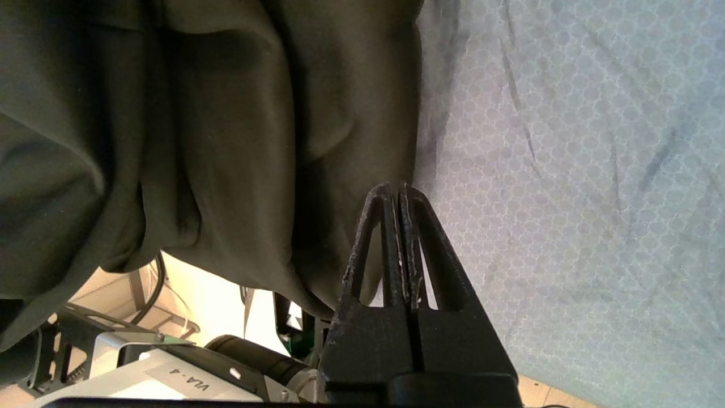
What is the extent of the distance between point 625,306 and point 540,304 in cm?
4.5

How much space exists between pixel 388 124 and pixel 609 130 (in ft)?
0.369

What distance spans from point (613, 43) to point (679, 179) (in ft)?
0.244

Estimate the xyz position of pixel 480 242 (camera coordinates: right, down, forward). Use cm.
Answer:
(7.4, 2.4, 23.2)

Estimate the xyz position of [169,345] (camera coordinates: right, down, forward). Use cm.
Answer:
(-26.8, 19.4, 49.9)

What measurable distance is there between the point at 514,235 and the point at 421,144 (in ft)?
0.259

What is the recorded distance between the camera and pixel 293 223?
247 millimetres

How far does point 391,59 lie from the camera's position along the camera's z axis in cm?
18.8

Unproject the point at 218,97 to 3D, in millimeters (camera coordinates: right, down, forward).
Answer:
(-93, -69, 233)

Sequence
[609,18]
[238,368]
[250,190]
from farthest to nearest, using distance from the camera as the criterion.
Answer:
[238,368] > [250,190] > [609,18]

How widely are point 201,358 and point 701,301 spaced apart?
1.695 ft

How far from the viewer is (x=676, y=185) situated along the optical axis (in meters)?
0.178

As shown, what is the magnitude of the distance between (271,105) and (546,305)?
0.210m

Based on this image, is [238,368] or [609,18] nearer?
[609,18]

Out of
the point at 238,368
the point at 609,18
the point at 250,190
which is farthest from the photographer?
the point at 238,368

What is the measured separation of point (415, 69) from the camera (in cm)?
19.9

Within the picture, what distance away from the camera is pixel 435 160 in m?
0.226

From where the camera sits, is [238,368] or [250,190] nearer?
[250,190]

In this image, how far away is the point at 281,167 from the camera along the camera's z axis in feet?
0.749

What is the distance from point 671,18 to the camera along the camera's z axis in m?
0.160

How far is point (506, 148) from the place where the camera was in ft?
0.676

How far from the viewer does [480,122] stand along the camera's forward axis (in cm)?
20.8
